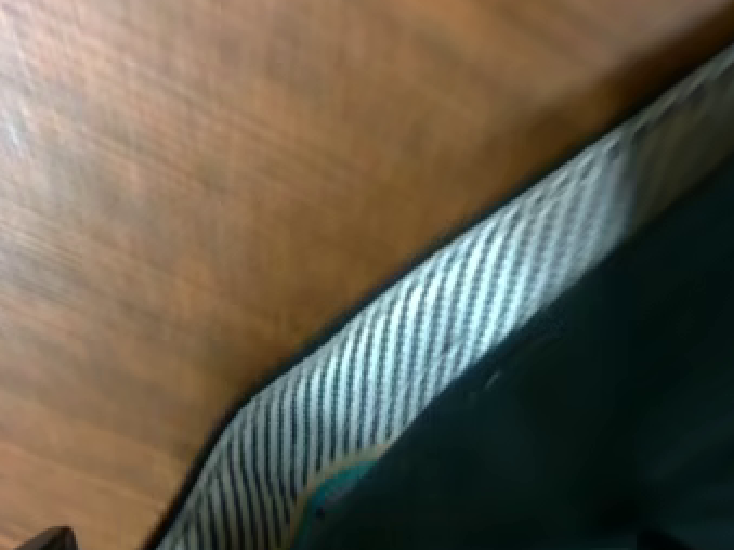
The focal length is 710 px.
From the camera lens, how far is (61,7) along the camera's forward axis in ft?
0.253

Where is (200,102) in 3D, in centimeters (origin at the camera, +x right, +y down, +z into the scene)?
(-1.9, -2.0, 8.2)

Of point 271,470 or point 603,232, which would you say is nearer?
point 603,232

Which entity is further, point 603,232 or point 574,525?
point 574,525

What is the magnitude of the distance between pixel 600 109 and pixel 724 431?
2.06 inches

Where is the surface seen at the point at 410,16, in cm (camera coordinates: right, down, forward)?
(0.5, -2.7, 7.5)

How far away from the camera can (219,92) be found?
0.081m

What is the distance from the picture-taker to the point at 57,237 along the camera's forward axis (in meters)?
0.093

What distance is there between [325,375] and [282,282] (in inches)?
0.63

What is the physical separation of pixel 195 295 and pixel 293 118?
0.097 ft

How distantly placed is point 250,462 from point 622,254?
2.55 inches

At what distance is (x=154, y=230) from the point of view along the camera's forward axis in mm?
91

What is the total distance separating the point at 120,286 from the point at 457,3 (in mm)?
57

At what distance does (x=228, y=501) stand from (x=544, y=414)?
55mm

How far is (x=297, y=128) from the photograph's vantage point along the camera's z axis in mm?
83

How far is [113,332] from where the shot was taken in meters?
0.101

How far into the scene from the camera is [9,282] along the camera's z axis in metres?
0.098

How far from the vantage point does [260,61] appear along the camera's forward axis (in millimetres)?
79

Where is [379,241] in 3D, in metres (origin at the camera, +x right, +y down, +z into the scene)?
(0.002, -0.004, 0.090)

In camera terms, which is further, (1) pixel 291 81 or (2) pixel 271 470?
(2) pixel 271 470

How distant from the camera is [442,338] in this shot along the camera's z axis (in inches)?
3.78
